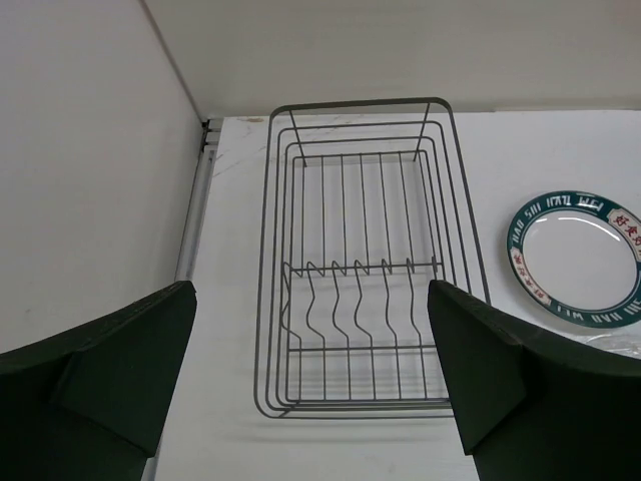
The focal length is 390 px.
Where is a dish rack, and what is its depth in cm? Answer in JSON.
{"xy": [368, 217], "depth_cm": 58.4}
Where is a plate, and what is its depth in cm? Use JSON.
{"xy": [573, 241], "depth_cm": 54.9}
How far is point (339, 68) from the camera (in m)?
0.600
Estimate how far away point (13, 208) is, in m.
0.324
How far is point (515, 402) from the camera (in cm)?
8.2
